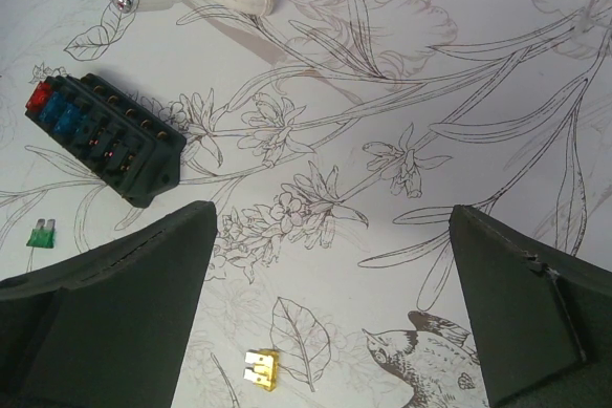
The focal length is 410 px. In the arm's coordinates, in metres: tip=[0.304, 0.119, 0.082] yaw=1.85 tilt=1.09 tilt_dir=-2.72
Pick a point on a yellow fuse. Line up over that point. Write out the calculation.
Yellow fuse: pixel (264, 360)
Where the gripper would land: (365, 222)
Offset right in the picture ≈ -0.057 m
Offset up in the picture ≈ -0.073 m
Picture right, in the arm's axes = (cos(yaw), sin(yaw)) = (cos(1.85), sin(1.85)) = (-0.276, 0.961)
Picture up, in the arm's axes = (-sin(yaw), cos(yaw)) = (-0.961, -0.276)
Move = offset right × picture right + offset up × picture up = -0.057 × (-0.276, 0.961) + (-0.073) × (-0.961, -0.276) = (0.086, -0.035) m
Target = tip + move = (0.304, 0.119) + (0.086, -0.035) = (0.390, 0.084) m
Length of the move = √(0.086² + (-0.035)²) = 0.093 m
Lined up to begin with (within 0.02 m)? 0.093 ≥ 0.02, so no
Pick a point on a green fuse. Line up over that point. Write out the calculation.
Green fuse: pixel (43, 234)
Where the gripper would land: (365, 222)
Offset right in the picture ≈ -0.223 m
Offset up in the picture ≈ -0.005 m
Picture right, in the arm's axes = (cos(yaw), sin(yaw)) = (cos(1.85), sin(1.85)) = (-0.276, 0.961)
Picture up, in the arm's axes = (-sin(yaw), cos(yaw)) = (-0.961, -0.276)
Move = offset right × picture right + offset up × picture up = -0.223 × (-0.276, 0.961) + (-0.005) × (-0.961, -0.276) = (0.066, -0.213) m
Target = tip + move = (0.304, 0.119) + (0.066, -0.213) = (0.370, -0.094) m
Length of the move = √(0.066² + (-0.213)²) = 0.223 m
Lined up to begin with (within 0.02 m)? 0.223 ≥ 0.02, so no
